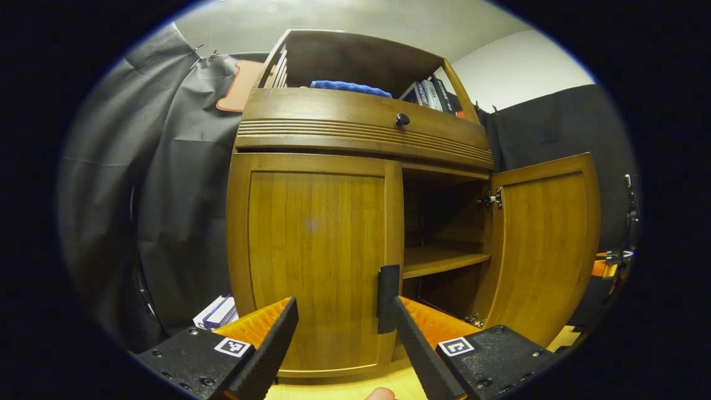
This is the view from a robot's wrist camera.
larger camera distance the spot at [431, 223] or the blue cloth at pixel [349, 87] = the spot at [431, 223]
closest to lens, the knob at pixel [403, 119] or the inner shelf at pixel [442, 259] = the knob
the wooden shoe cabinet at pixel [358, 126] vs the spot at [467, 151] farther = the spot at [467, 151]
the spot at [445, 299] range from camera = 51.3 centimetres
the spot at [507, 182] depth value = 33.5 centimetres
real distance the inner shelf at pixel [442, 259] to the blue cloth at pixel [349, 87] = 45.5 centimetres
the spot at [195, 189] distance from lens = 44.3 centimetres
depth reading for the spot at [319, 117] = 28.4 centimetres
